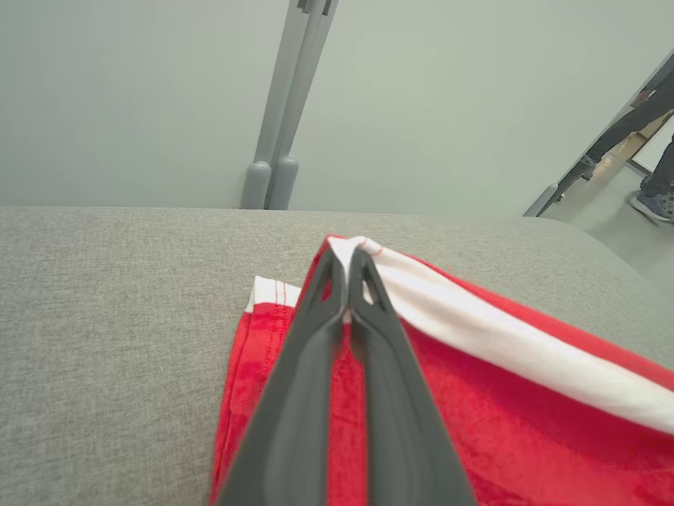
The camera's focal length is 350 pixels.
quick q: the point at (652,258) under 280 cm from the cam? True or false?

true

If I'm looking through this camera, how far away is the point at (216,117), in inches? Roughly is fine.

Somewhere near 18 in.

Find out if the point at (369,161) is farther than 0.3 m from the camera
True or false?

true

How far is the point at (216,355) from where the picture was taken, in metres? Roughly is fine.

Approximately 0.16 m.

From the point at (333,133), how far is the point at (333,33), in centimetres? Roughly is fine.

roughly 15 cm

